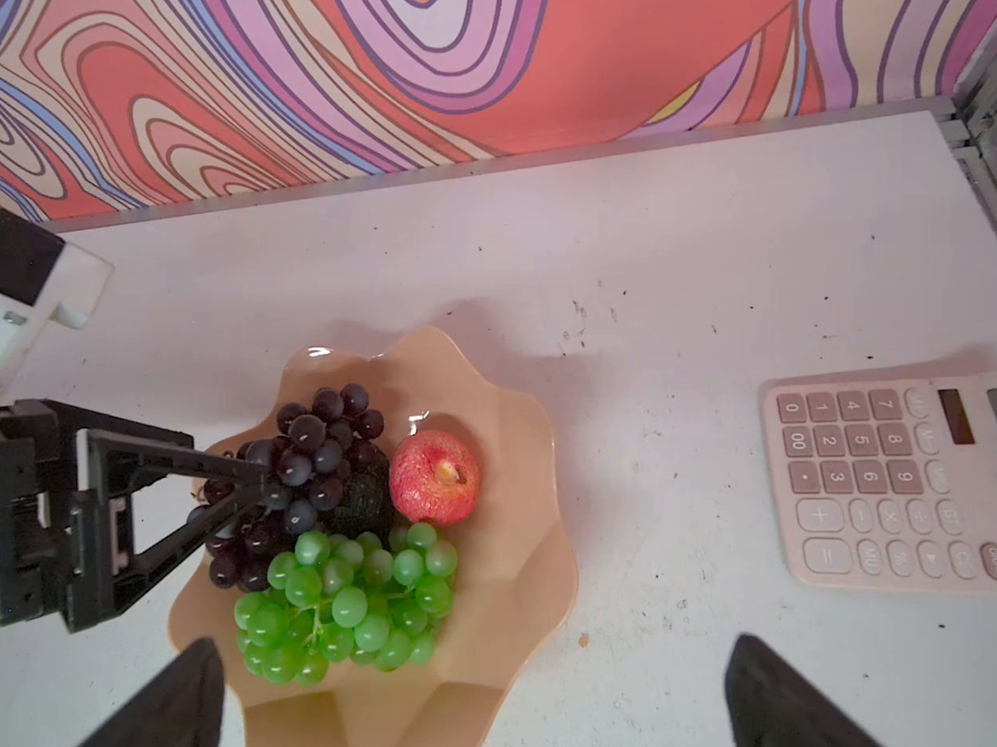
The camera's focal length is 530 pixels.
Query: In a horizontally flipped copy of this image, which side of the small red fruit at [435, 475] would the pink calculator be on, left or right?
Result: left
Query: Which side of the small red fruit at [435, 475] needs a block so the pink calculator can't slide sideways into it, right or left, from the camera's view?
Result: right
